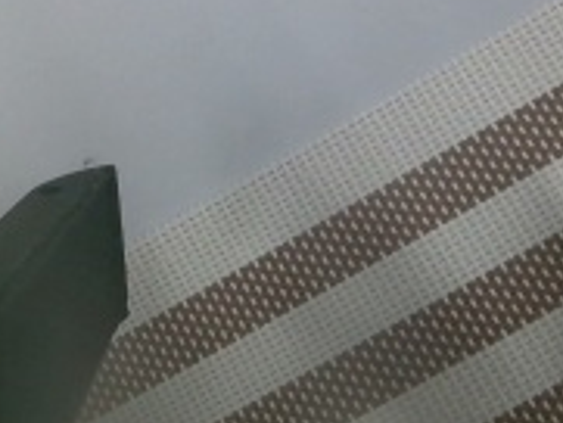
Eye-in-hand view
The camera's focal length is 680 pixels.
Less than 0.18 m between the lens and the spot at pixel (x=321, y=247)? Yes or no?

yes

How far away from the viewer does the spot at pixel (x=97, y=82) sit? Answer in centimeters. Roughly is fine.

14 cm

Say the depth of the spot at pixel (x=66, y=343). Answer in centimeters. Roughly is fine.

8 cm

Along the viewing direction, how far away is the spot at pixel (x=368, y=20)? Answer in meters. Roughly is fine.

0.13 m

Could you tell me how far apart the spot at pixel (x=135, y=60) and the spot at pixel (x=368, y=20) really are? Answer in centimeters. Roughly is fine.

5 cm

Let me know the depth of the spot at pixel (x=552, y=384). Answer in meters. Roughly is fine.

0.12 m

